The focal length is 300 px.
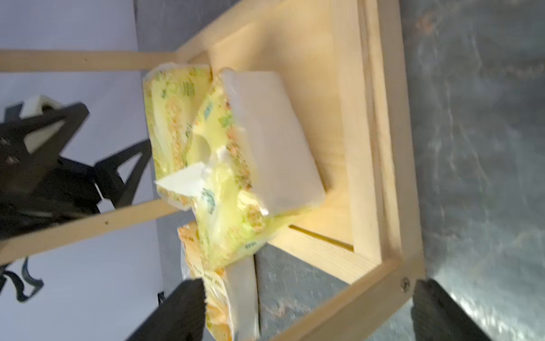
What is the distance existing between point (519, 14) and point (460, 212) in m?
0.08

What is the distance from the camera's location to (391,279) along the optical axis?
14.6 cm

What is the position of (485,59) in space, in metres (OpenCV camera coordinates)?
(0.089, -0.043, 0.114)

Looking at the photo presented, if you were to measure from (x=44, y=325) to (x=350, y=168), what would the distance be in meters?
0.77

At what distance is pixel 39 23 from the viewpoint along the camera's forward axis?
574mm

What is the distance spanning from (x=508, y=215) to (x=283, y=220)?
4.38 inches

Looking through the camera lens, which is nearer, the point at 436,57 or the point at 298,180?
the point at 436,57

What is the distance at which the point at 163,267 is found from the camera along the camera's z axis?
74.6 cm

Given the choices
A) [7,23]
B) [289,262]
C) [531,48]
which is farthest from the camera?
[7,23]

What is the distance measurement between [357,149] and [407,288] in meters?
0.07

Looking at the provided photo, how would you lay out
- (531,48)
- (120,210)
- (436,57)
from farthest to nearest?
(120,210), (436,57), (531,48)

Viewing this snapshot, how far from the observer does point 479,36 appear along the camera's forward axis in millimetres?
114

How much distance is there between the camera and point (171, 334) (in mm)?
87

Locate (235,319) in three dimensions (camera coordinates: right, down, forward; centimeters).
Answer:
(-3.4, 13.6, 32.9)

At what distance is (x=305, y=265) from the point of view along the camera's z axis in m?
0.26

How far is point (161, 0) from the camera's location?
1.401 feet

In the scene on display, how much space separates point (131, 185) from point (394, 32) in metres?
0.33

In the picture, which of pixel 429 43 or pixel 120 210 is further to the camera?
pixel 120 210

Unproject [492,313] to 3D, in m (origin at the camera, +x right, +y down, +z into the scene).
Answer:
(0.101, 0.061, 0.137)

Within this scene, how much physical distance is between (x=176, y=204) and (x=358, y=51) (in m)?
0.25

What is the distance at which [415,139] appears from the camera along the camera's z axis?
14.8cm

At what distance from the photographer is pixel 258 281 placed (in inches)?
13.15

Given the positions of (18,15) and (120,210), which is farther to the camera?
(18,15)
